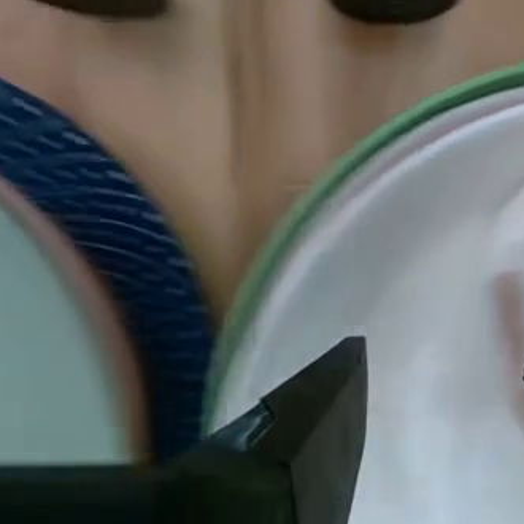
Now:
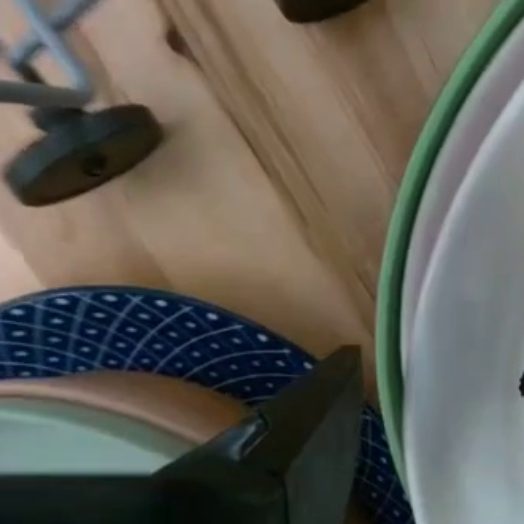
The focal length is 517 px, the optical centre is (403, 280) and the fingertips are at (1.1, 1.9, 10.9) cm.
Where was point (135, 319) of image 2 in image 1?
[36, 137]
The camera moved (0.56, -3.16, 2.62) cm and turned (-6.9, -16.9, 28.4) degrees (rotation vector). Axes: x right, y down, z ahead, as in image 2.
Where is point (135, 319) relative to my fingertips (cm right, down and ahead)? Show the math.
Match in image 1: (36, 137)
Lens distortion: small
Without the rotation = (36, 137) rotated by (6.9, 16.9, -28.4) degrees = (188, 232)
Parallax in y = 232 - 319 = -87 px
Pixels from centre = 232 - 280 = -48 px
Depth = (focal length * move down - pixels from centre * move ahead) / parallax = (517 * (-3.16) - (-48) * 2.62) / (-87) = (-1633.72 - (-125.76)) / (-87) = -1507.96 / (-87) = 17.3 cm
Right of the camera = (x - centre x) * depth / focal length = (135 - 403) * 17.3 / 517 = -9.0 cm
Down from the camera = (y - centre y) * depth / focal length = (319 - 280) * 17.3 / 517 = 1.3 cm
Offset = (right, down, depth) - fingertips = (-9.0, 1.3, 17.3) - (1.1, 1.9, 10.9) = (-10.1, -0.6, 6.4) cm
Would closing now pinch that exact spot? no
